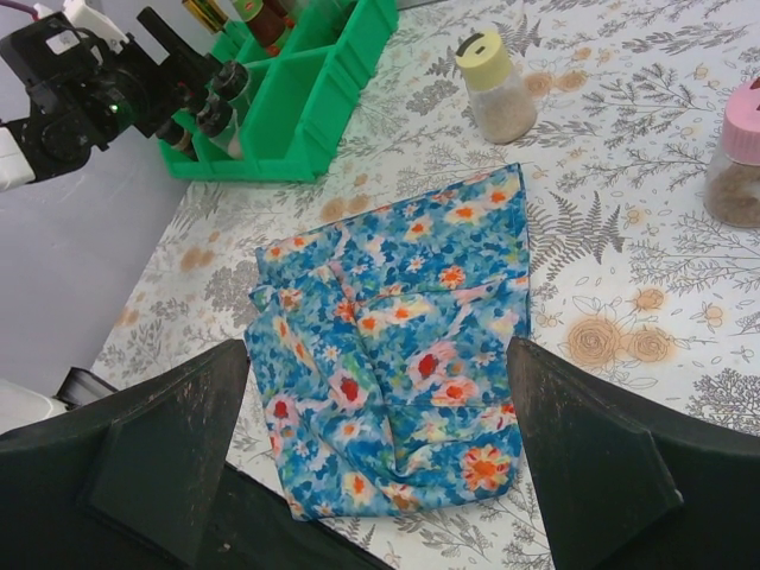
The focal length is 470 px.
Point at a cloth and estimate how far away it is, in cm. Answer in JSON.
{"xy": [378, 350], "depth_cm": 48.3}
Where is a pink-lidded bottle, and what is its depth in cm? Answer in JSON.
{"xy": [736, 166], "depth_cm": 32.1}
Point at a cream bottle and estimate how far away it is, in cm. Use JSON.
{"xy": [496, 89], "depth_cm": 46.3}
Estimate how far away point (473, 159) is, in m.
0.535
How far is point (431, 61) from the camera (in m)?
0.645
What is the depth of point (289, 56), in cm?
68.1
